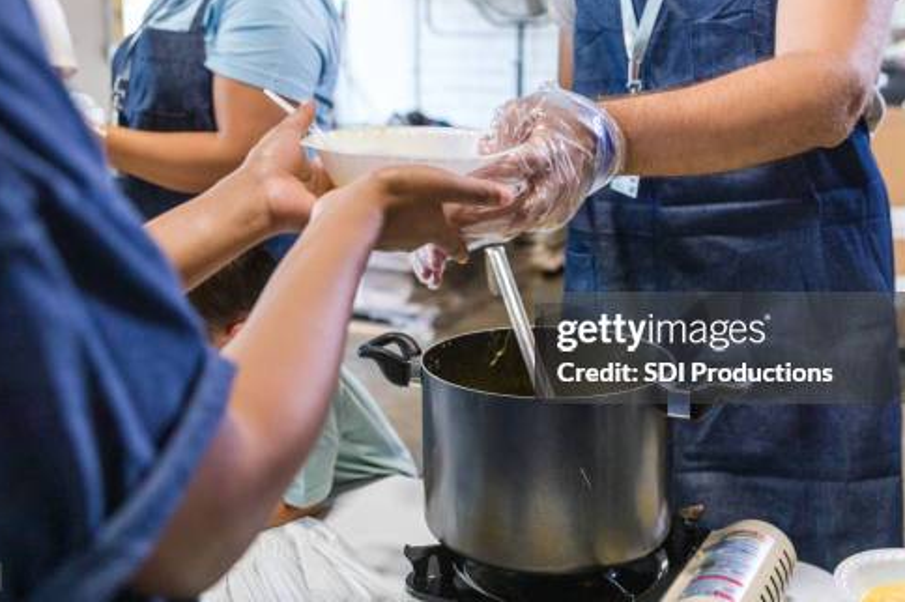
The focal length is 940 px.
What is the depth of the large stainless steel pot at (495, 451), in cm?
71.5
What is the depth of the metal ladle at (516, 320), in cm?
82.6
